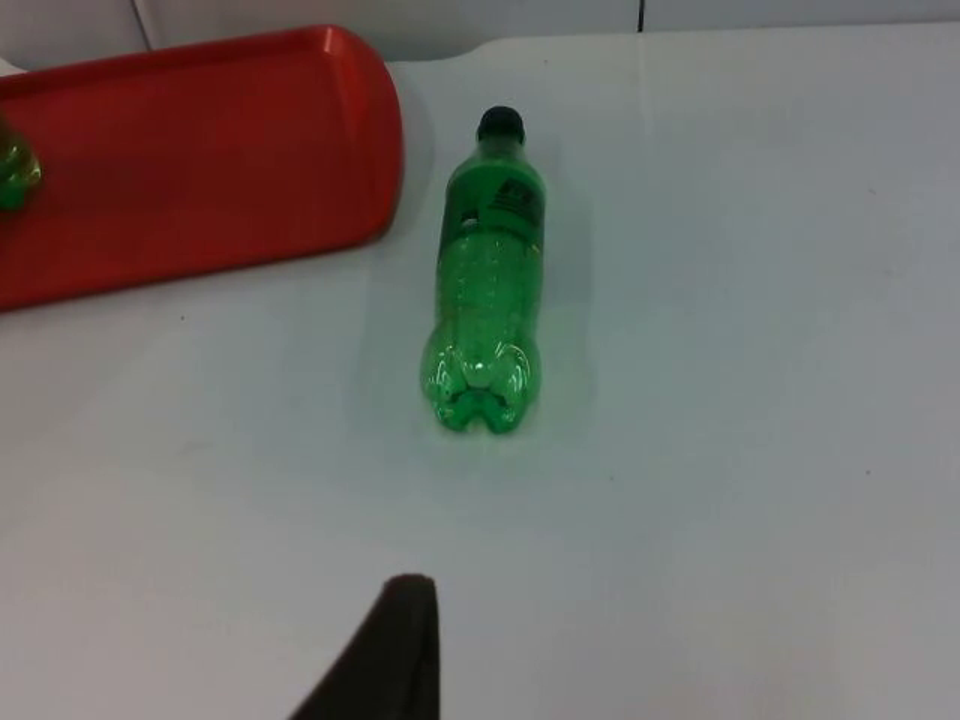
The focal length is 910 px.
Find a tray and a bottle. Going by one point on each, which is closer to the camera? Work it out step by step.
Tray: pixel (248, 150), depth ≈ 65.3 cm
Bottle: pixel (482, 359), depth ≈ 45.3 cm
Compare the depths: 45.3 < 65.3
Closer: bottle
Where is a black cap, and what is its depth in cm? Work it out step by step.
Pixel: (501, 120)
Opposite edges: (481, 122), (523, 125)
Size in pixels = sqrt((523 - 481)^2 + (125 - 122)^2) = 42 px
Real size ≈ 2.7 cm
Distance from the camera = focal length * real size / size in pixels = 910 * 2.7 / 42 = 58.5 cm
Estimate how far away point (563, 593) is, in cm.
42.4
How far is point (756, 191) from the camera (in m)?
0.60
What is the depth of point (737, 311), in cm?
53.3
